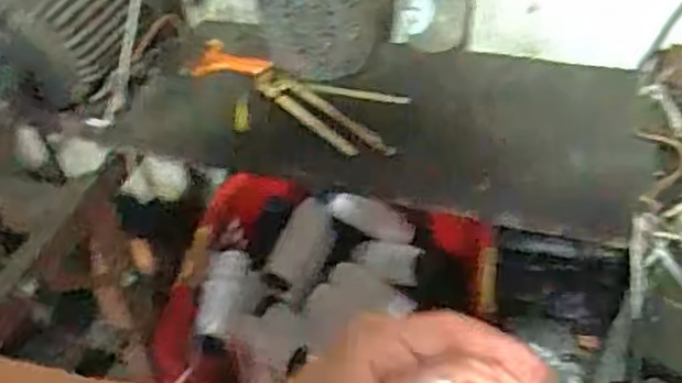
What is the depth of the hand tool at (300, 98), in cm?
97.6
